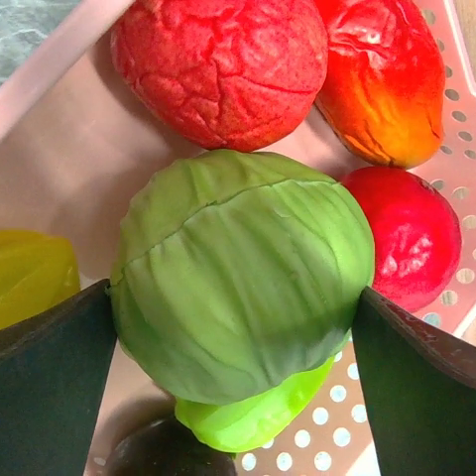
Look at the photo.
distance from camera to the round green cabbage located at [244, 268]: 4.4 inches
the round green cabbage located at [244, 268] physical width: 2.9 inches
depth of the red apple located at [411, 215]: 7.3 inches
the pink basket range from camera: 6.2 inches
